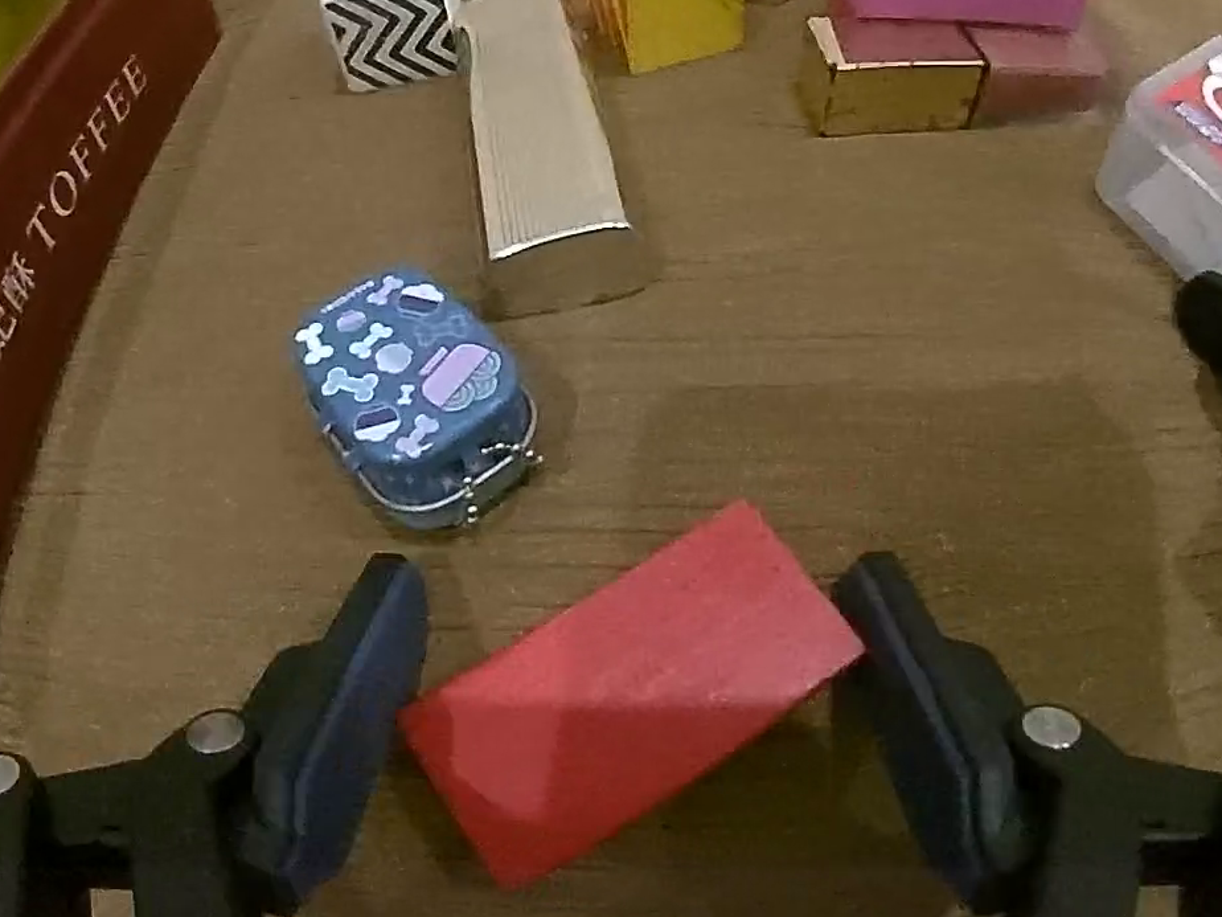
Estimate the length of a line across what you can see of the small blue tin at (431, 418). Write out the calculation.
Real span ≈ 4.3 cm
Edge pixels: (353, 287), (486, 509)
Apparent span = √((486 - 353)² + (509 - 287)²) = 259 px
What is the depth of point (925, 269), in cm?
15.6
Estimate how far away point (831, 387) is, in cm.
14.2
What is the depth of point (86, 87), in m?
0.147
